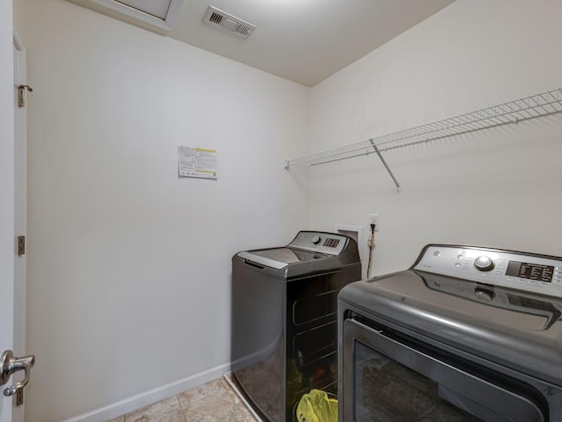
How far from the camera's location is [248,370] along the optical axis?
1643mm

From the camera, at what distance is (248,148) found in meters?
2.00

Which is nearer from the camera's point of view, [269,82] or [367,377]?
[367,377]

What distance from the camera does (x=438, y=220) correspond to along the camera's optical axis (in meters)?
1.44

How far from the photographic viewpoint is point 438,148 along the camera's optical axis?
1.46 m

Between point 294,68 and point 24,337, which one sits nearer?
point 24,337

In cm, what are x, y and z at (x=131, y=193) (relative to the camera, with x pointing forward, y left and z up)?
(156, 95, 11)

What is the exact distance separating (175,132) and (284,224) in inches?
44.5

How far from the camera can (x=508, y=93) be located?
1.20m

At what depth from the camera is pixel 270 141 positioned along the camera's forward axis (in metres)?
2.12

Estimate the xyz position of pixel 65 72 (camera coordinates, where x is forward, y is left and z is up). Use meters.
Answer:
(1.37, 1.20, 0.77)

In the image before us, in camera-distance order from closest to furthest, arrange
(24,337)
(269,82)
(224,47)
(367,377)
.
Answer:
(367,377) → (24,337) → (224,47) → (269,82)

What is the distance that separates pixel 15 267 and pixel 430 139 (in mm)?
2284

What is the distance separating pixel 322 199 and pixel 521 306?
5.06 feet

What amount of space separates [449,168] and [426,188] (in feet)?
0.52

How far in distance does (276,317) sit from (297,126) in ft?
5.41

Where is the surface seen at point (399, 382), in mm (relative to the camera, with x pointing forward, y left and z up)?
(820, -385, -560)

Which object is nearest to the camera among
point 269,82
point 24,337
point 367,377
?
point 367,377

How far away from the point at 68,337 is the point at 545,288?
2.25m

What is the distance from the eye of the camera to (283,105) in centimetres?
221

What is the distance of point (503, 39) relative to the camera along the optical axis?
3.98ft

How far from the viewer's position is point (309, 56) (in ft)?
6.18
